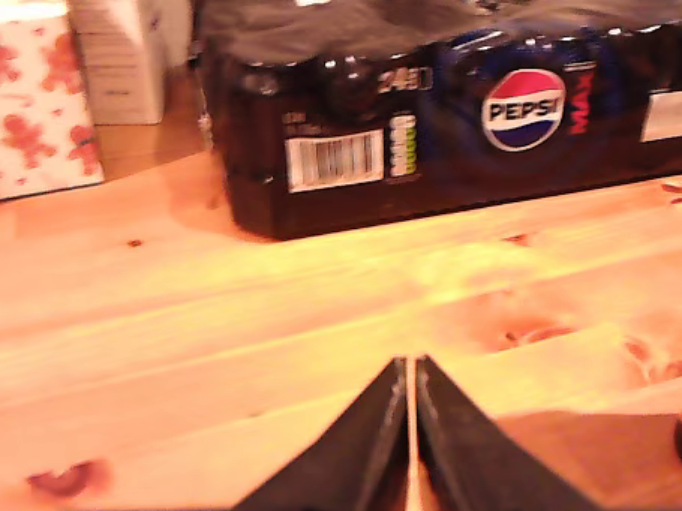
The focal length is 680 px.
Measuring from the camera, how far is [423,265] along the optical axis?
42.8 cm

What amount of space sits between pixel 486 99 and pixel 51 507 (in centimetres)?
32.6

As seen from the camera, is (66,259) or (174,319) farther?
(66,259)

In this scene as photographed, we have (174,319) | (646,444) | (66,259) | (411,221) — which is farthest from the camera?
(411,221)

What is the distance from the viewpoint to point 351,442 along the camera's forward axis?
97 mm

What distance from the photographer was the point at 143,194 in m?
0.496

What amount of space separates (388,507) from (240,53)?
34.2cm

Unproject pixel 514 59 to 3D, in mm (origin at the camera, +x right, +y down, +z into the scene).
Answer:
(111, -126, 425)

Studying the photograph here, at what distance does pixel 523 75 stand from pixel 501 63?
0.063ft

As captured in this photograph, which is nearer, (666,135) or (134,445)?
(134,445)

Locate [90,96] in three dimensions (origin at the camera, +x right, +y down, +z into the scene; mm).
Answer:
(-201, -129, 560)

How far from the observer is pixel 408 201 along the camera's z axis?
1.497ft

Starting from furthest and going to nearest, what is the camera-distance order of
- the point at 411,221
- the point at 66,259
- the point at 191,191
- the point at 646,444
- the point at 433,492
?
the point at 191,191, the point at 411,221, the point at 66,259, the point at 646,444, the point at 433,492

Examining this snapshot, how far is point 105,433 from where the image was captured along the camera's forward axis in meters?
0.329

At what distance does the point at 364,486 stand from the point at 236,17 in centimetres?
41.7

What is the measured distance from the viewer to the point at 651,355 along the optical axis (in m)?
0.363

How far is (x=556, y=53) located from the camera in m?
0.430

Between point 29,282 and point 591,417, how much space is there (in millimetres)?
326

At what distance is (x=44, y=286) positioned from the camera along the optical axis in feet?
1.361

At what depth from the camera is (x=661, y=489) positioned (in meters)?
0.299

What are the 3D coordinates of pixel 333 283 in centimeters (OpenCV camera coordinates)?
(-0.4, 1.7, 41.5)

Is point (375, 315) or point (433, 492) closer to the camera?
point (433, 492)

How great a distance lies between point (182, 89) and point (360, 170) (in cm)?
28.0
